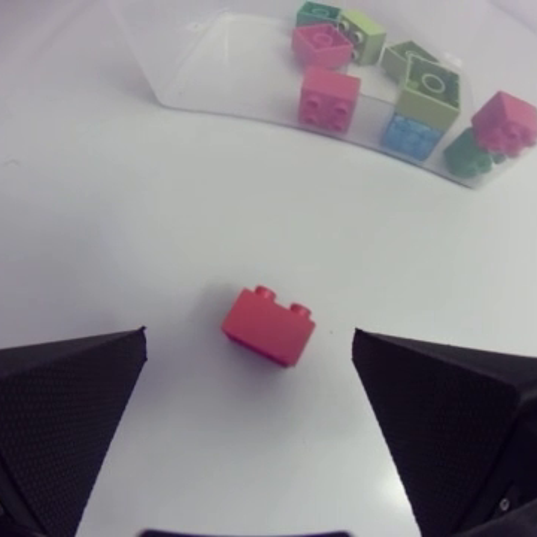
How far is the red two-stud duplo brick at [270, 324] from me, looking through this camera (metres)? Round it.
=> Somewhere near 0.13 m.
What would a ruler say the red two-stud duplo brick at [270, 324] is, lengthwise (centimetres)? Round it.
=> I'd guess 3 cm.
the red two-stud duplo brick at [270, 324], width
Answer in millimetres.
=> The red two-stud duplo brick at [270, 324]: about 20 mm.
